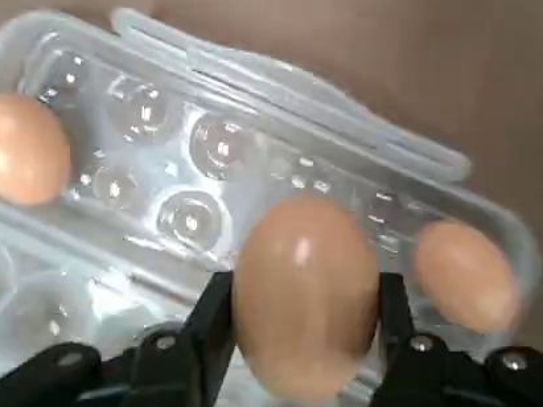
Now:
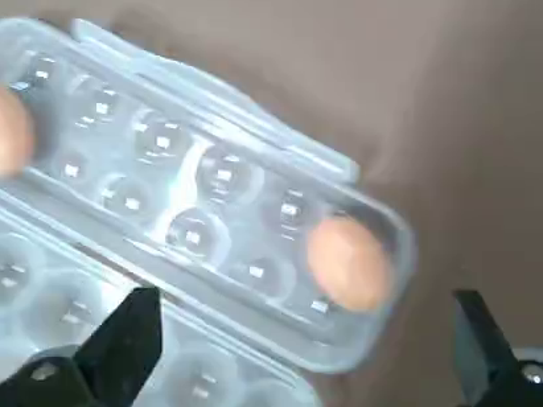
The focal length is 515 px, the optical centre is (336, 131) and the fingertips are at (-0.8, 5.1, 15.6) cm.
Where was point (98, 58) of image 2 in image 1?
[142, 54]
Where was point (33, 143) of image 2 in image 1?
[69, 161]
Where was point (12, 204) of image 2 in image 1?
[49, 235]
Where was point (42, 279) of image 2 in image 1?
[94, 320]
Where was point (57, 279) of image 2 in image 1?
[111, 319]
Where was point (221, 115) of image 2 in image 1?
[294, 112]
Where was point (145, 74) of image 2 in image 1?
[202, 69]
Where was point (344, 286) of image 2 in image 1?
[462, 301]
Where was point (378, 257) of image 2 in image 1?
[498, 265]
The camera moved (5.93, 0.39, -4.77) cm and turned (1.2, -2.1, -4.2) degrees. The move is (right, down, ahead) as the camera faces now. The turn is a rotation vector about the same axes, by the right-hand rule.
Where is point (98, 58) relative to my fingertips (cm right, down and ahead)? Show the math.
Match in image 1: (142, 54)
Lens distortion: small
Corrected for the turn = (142, 54) rotated by (-1.2, 2.1, 4.2) degrees = (169, 53)
Parallax in x = 169 - 98 = 71 px
Pixels from centre = 169 - 336 = -167 px
Depth = (focal length × move right - pixels from centre × move ahead) / parallax = (515 × 5.93 - (-167) × (-4.77)) / 71 = (3053.95 - 796.59) / 71 = 2257.36 / 71 = 31.8 cm
Right of the camera ≈ -14.8 cm
Down from the camera ≈ -4.5 cm
Offset = (right, down, depth) - fingertips = (-14.8, -4.5, 31.8) - (-0.8, 5.1, 15.6) = (-14.0, -9.6, 16.2) cm
Between the fingers? no
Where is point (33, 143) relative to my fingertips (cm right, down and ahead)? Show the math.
Match in image 1: (69, 161)
Lens distortion: small
Corrected for the turn = (69, 161) rotated by (-1.2, 2.1, 4.2) degrees = (90, 153)
Parallax in x = 90 - 33 = 57 px
Pixels from centre = 90 - 336 = -246 px
Depth = (focal length × move right - pixels from centre × move ahead) / parallax = (515 × 5.93 - (-246) × (-4.77)) / 57 = (3053.95 - 1173.42) / 57 = 1880.53 / 57 = 33.0 cm
Right of the camera ≈ -19.6 cm
Down from the camera ≈ 0.8 cm
Offset = (right, down, depth) - fingertips = (-19.6, 0.8, 33.0) - (-0.8, 5.1, 15.6) = (-18.8, -4.3, 17.4) cm
Between the fingers? no
